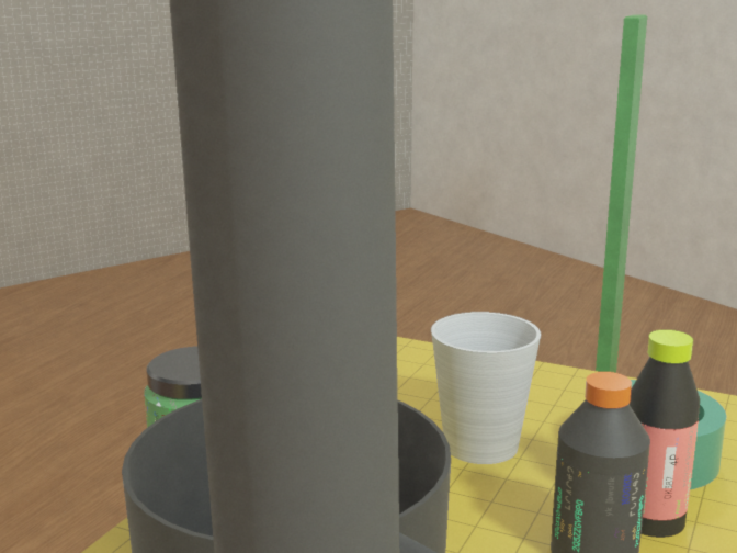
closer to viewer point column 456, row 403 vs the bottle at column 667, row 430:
the bottle at column 667, row 430
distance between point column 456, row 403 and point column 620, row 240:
1622 mm
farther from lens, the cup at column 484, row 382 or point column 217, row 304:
the cup at column 484, row 382
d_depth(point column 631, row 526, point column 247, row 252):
372 mm
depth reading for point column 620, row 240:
2308 mm
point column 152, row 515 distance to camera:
526 mm
